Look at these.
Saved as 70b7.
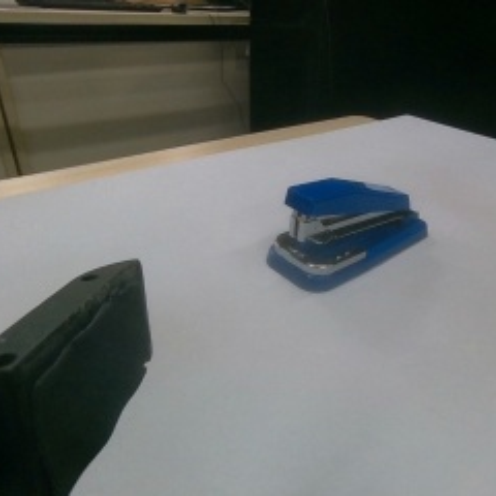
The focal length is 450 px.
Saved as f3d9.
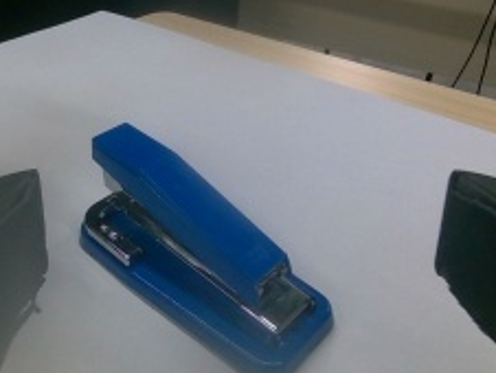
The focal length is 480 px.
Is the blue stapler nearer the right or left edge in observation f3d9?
left
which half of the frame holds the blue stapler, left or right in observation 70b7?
right
